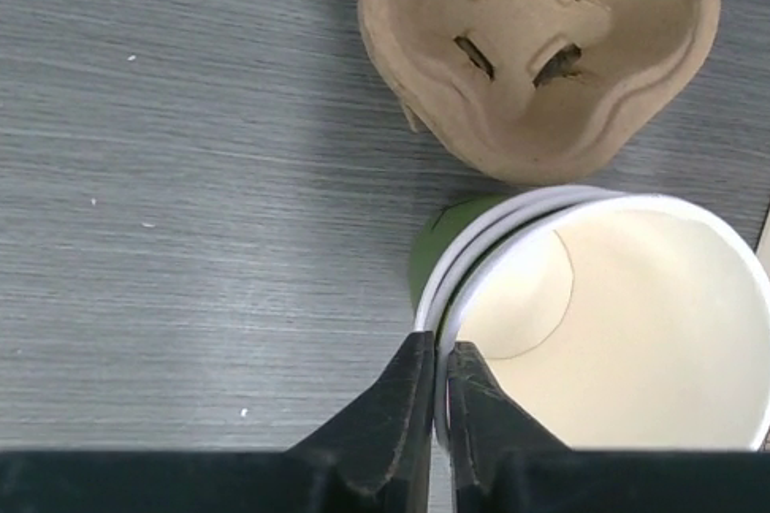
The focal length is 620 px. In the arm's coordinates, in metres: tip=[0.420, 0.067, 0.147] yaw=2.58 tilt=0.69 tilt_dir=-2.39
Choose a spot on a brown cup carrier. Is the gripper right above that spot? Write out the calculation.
Brown cup carrier: pixel (531, 27)
Going straight down, the gripper lands at: (385, 260)
Gap right in the image ≈ 0.055 m
Gap up in the image ≈ 0.094 m
Image right, in the arm's axes = (cos(yaw), sin(yaw)) = (cos(2.58), sin(2.58)) = (-0.846, 0.533)
Image up, in the arm's axes = (-sin(yaw), cos(yaw)) = (-0.533, -0.846)
Move = gap right × image right + gap up × image up = 0.055 × (-0.846, 0.533) + 0.094 × (-0.533, -0.846) = (-0.097, -0.050) m
Goal = tip + move = (0.420, 0.067) + (-0.097, -0.050) = (0.323, 0.017) m
Length of the move = √((-0.097)² + (-0.050)²) = 0.109 m
Lined up (within 0.02 m)? 0.109 ≥ 0.02, so no
